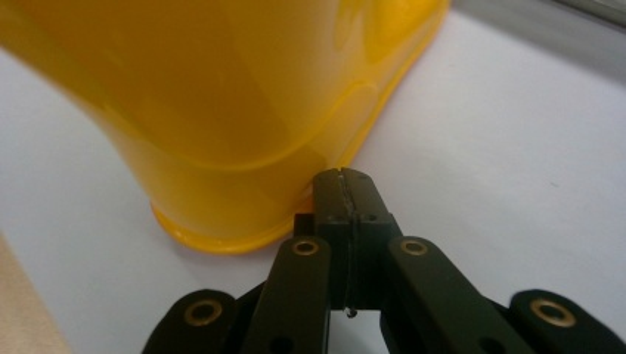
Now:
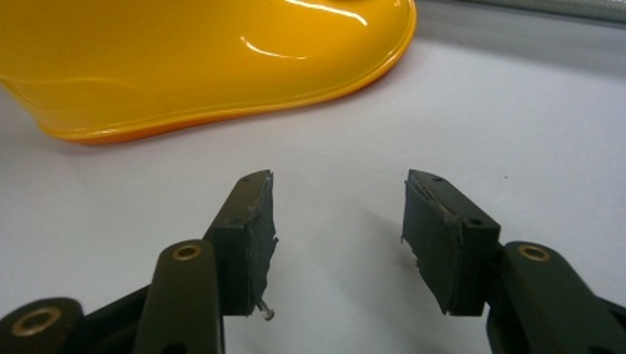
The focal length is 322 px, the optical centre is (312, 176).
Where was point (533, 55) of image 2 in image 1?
[605, 70]
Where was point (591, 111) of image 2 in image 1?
out of view
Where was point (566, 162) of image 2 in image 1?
[617, 185]
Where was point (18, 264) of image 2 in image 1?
[48, 167]
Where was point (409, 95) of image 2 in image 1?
[471, 83]
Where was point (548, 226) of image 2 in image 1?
[587, 241]
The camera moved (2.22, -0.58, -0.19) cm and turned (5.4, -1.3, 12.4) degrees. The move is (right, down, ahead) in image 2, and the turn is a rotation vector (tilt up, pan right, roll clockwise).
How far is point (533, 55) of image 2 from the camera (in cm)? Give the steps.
Same point in image 1: (605, 70)
Lens distortion: small
With the camera's turn undone = (605, 70) rotated by (-5.4, 1.3, -12.4) degrees = (582, 41)
Shift in x = 582 − 533 = 49 px
Pixels from centre = 582 − 312 = 270 px
Depth = (focal length × move right − pixels from centre × move ahead) ÷ shift = (322 × 2.22 − 270 × (-0.19)) ÷ 49 = (714.84 − (-51.3)) ÷ 49 = 766.14 ÷ 49 = 15.6 cm
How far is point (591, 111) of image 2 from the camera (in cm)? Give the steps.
Same point in image 1: out of view, so can't triangulate
Estimated depth ≈ 13.6 cm
